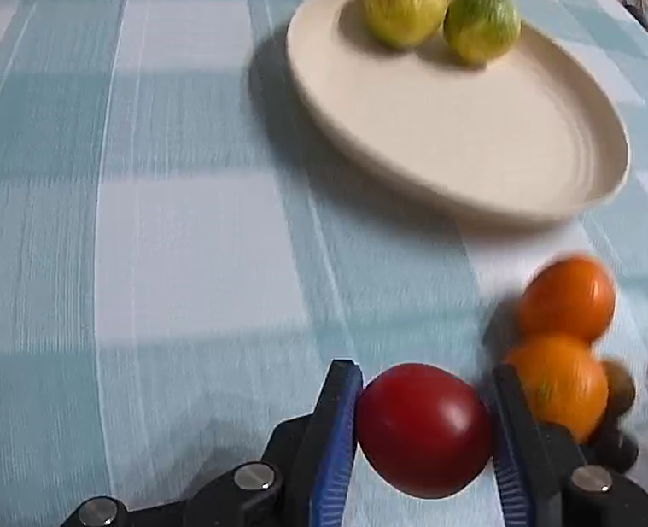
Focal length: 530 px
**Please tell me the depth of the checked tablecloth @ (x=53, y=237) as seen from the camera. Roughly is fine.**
0.22 m

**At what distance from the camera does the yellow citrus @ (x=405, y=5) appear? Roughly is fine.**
0.31 m

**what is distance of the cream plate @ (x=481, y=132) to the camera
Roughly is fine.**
0.30 m

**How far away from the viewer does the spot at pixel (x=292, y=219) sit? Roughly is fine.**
0.25 m

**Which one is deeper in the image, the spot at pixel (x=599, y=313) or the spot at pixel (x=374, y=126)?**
the spot at pixel (x=374, y=126)

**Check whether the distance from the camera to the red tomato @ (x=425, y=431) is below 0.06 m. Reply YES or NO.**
NO

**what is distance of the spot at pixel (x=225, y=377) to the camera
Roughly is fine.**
0.20 m

